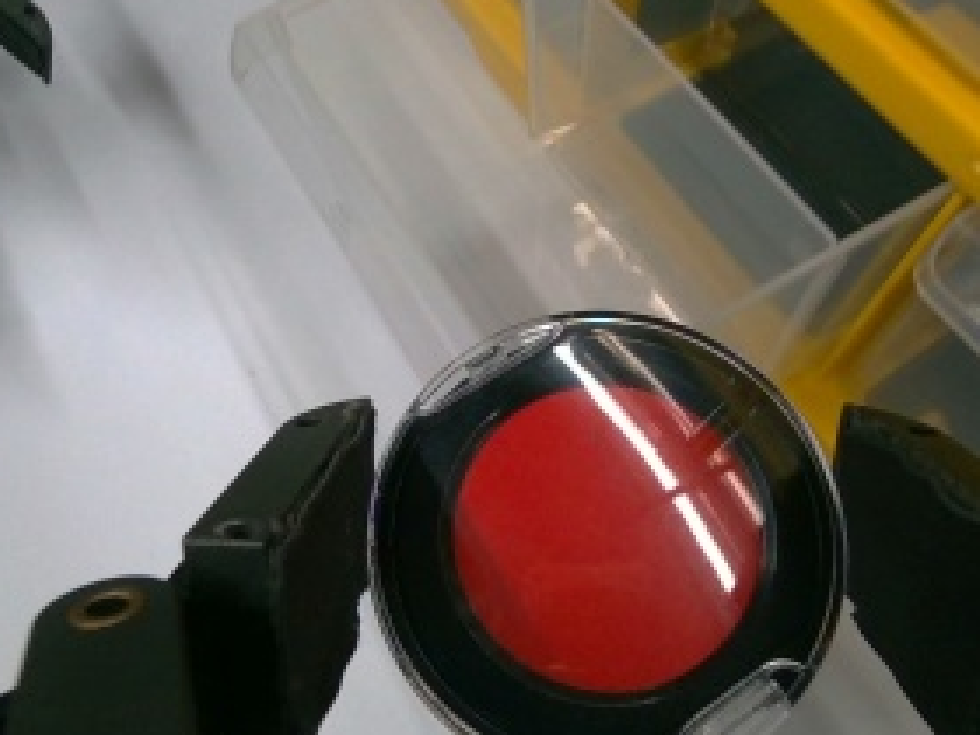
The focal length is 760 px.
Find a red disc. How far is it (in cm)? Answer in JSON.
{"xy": [607, 540], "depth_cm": 8.2}
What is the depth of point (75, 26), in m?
0.314
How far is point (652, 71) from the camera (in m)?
0.172
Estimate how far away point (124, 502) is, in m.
0.231
